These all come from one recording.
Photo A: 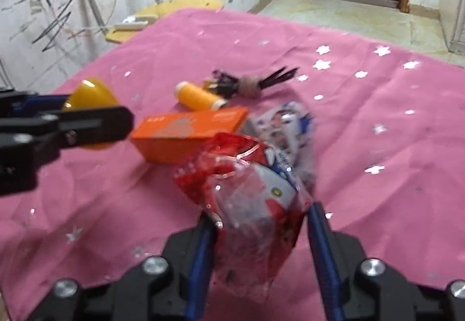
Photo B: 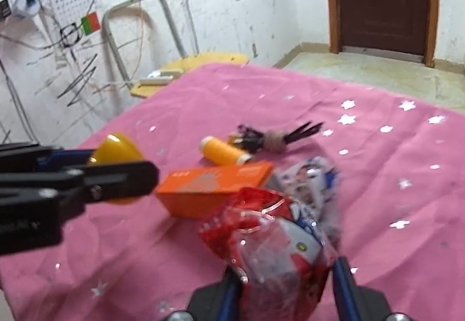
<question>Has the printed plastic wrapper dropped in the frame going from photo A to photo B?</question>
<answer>yes</answer>
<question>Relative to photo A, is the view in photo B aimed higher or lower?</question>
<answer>higher</answer>
